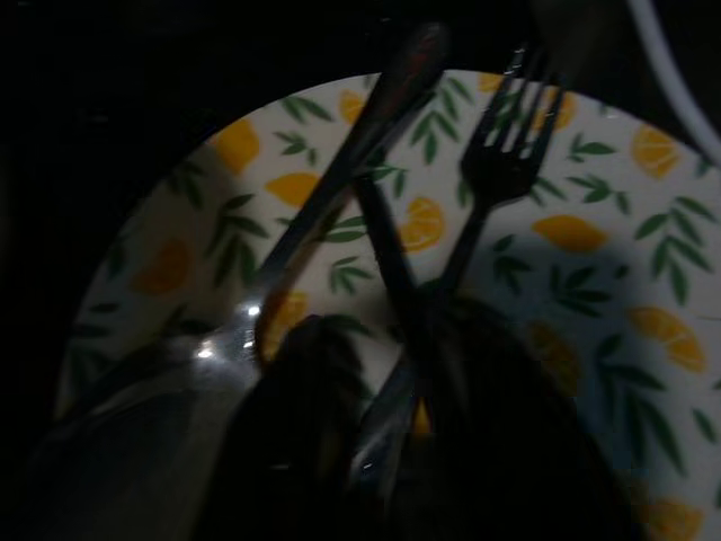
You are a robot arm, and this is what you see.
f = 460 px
straight-line distance the surface at x=310, y=291 to the surface at x=455, y=301: 39mm
straight-line distance the surface at x=590, y=103 to the surface at x=501, y=100: 28mm
straight-line distance the surface at x=662, y=185 to the surface at x=651, y=140: 16mm
the surface at x=590, y=103 depth from viewpoint: 144mm
the surface at x=323, y=183 depth estimate: 130mm
depth reading for the surface at x=455, y=301: 124mm
camera-to-surface at x=310, y=291 distance: 121mm
sensor-to-surface at x=662, y=185 distance: 134mm
